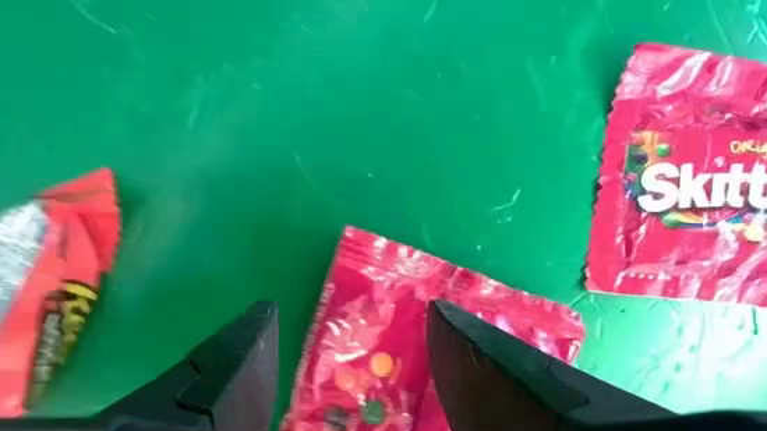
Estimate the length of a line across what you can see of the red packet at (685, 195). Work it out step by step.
Real span ≈ 7.4 cm
Opposite edges: (677, 298), (698, 50)
Span in the image = √((698 - 677)² + (298 - 50)²) = 249 px
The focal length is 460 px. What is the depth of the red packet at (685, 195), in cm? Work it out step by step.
Depth = focal length · real span / span in the image = 460 · 7.4 / 249 = 13.7 cm
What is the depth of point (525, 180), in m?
0.13
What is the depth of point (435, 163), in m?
0.13
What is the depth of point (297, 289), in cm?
12.2
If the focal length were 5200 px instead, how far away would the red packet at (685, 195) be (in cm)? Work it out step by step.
Depth = focal length · real span / span in the image = 5200 · 7.4 / 249 = 154.5 cm
